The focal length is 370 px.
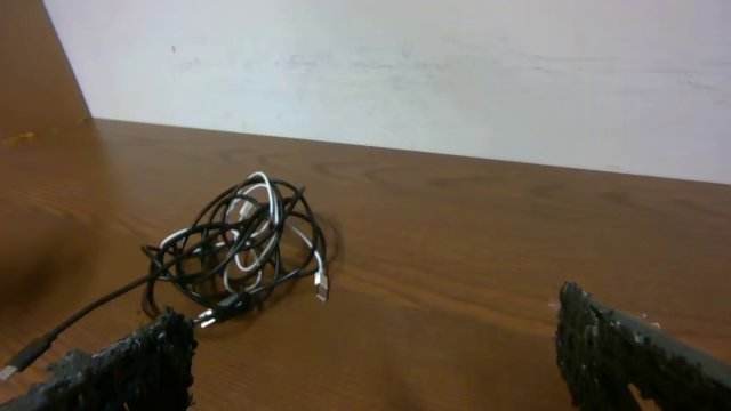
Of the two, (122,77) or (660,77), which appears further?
(122,77)

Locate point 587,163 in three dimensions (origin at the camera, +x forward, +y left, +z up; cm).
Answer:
(53.7, -32.9, 5.9)

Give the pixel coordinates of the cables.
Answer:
[240, 251]

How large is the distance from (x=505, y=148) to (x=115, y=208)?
57.7 cm

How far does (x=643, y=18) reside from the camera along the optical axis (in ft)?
1.45

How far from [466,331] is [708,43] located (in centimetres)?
45.3

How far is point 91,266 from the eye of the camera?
1.324 feet

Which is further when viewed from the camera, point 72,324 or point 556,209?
point 556,209

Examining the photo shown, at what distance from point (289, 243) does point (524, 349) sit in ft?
0.85

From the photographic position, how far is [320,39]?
60.7 cm

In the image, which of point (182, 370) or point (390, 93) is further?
point (390, 93)

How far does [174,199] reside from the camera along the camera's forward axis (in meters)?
0.53

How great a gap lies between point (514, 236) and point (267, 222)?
10.42 inches

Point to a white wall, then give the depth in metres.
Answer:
[400, 69], 0.579 metres

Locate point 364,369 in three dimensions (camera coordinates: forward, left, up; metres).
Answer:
(0.275, -0.002, -0.123)

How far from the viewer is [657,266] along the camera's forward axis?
0.35m

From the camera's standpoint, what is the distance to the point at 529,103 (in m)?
0.53

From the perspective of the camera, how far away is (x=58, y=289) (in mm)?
372

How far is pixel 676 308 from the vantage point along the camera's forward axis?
12.16 inches
